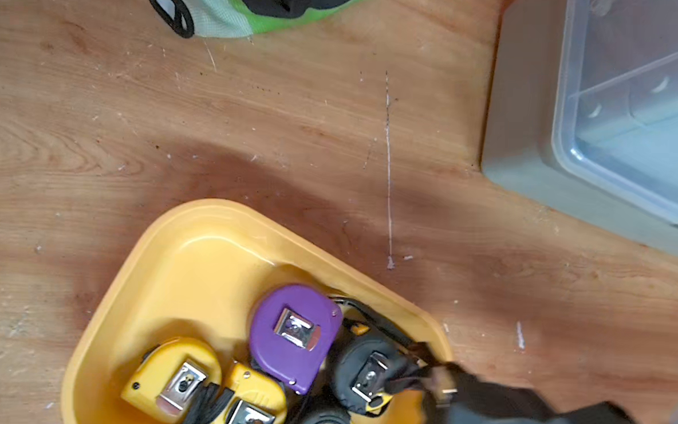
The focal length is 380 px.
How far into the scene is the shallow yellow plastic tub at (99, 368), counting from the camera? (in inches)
~9.6 inches
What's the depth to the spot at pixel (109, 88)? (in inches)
~11.8 inches
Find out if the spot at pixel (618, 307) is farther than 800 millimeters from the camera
Nope
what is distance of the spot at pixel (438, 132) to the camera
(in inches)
~16.0 inches
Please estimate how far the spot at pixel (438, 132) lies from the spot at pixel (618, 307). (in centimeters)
~31.9 centimeters
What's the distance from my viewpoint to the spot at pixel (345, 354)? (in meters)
~0.298 meters
